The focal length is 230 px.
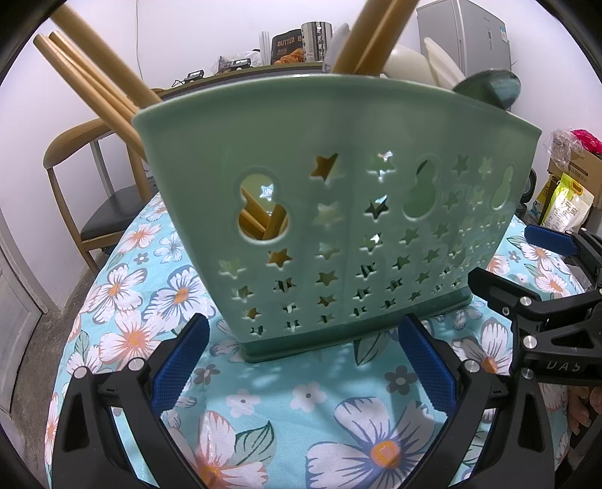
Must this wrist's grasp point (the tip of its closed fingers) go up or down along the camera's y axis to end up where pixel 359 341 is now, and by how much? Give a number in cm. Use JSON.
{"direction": "down", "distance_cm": 2.1}

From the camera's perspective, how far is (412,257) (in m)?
0.099

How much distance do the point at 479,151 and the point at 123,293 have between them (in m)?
0.280

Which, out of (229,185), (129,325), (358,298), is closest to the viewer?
(229,185)

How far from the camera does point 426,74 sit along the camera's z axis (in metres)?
0.069

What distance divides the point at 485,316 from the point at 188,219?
19.2 cm

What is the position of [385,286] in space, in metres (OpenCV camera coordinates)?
(0.041, 0.017, 0.109)

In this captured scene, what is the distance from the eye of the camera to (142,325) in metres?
0.150

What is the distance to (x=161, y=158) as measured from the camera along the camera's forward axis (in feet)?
0.170

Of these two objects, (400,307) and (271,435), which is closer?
(271,435)

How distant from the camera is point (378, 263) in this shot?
0.097 meters

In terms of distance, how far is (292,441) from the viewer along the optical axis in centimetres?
8.9

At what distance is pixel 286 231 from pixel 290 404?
0.311 ft

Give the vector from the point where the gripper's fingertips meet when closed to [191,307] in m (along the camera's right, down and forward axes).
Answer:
(-0.088, 0.009, 0.038)

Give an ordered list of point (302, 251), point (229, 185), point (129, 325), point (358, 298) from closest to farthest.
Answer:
point (229, 185) → point (302, 251) → point (358, 298) → point (129, 325)

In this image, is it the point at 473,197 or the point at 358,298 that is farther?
the point at 358,298

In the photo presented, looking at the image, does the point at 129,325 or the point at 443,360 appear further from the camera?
the point at 129,325

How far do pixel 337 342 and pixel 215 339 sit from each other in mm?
82

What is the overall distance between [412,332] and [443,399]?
4.0 cm

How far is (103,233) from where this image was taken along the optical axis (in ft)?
1.692

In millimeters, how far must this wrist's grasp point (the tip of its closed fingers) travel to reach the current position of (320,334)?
18

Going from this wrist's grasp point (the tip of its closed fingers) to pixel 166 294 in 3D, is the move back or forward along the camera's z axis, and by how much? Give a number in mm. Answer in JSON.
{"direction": "forward", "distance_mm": 48}

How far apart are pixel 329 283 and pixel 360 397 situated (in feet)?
0.228

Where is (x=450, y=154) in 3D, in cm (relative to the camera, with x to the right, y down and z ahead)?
(5.5, -3.6, 6.6)

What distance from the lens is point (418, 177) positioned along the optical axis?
0.071 m

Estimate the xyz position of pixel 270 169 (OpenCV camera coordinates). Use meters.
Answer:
(-0.009, -0.023, 0.062)

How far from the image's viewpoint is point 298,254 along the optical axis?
0.085 meters
